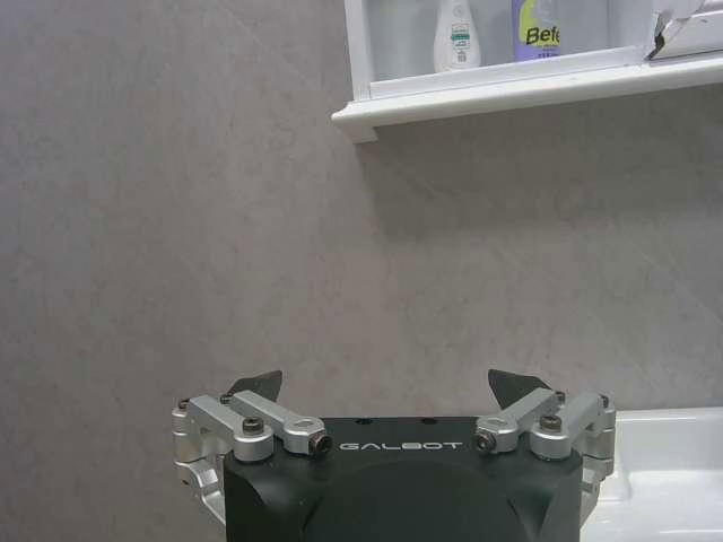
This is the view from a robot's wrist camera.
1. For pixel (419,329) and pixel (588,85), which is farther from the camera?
pixel (419,329)
